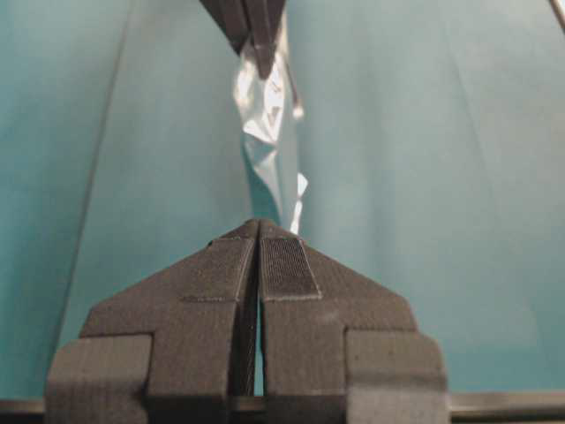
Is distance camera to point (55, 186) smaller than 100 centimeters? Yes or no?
Yes.
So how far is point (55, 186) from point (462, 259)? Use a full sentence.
The direct distance between point (55, 186) and point (462, 259) works out to 35 centimeters.
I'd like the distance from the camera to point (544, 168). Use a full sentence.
The range from the camera to point (544, 168) is 51 centimeters.
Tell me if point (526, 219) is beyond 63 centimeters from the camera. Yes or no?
No.
